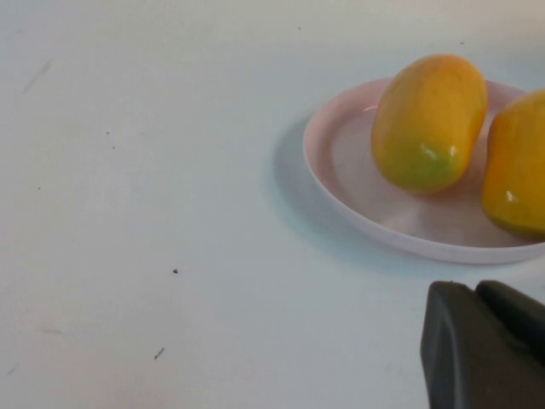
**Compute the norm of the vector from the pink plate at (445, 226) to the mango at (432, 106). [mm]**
71 millimeters

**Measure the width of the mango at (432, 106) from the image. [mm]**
64 millimeters

